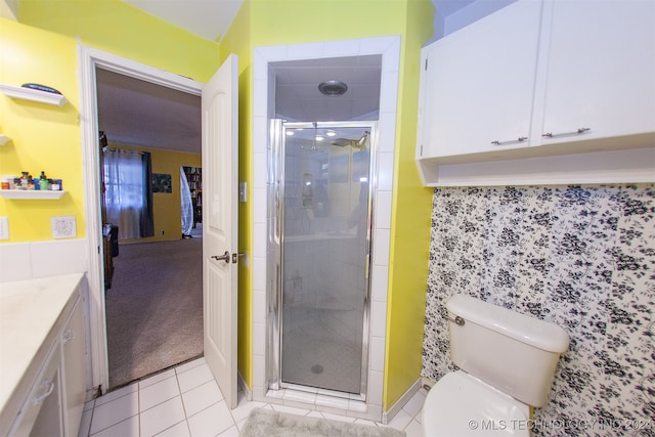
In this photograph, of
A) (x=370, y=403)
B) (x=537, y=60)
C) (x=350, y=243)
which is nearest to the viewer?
(x=537, y=60)

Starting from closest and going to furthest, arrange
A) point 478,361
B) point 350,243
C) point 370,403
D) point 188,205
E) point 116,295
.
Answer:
point 478,361
point 370,403
point 350,243
point 116,295
point 188,205

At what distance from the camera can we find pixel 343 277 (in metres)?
1.97

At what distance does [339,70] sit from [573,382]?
6.56ft

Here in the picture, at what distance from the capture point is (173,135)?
14.6 ft

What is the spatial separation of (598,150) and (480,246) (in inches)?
25.4

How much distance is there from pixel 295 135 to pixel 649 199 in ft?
5.60

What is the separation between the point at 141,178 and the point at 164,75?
495 centimetres

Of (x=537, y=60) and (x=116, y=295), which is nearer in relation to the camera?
(x=537, y=60)

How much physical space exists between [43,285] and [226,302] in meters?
0.87

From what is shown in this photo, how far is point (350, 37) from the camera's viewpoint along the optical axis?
1.28 meters

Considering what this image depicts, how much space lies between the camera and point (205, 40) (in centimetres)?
176

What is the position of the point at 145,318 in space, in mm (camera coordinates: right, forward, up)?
(-1835, 2438, -1013)

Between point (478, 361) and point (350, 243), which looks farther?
point (350, 243)

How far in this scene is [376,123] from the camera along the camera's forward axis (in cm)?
143

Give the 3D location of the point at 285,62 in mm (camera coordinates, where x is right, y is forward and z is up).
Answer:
(-241, 1367, 881)

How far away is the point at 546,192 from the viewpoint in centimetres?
118

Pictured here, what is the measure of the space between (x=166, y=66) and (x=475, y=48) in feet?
6.10

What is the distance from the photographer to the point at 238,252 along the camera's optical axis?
62.2 inches

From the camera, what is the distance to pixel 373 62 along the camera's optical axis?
1.35m

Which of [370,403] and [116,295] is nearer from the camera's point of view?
[370,403]

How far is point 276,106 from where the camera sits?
2.02m

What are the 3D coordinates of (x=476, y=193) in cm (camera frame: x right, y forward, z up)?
(88, 142, 14)
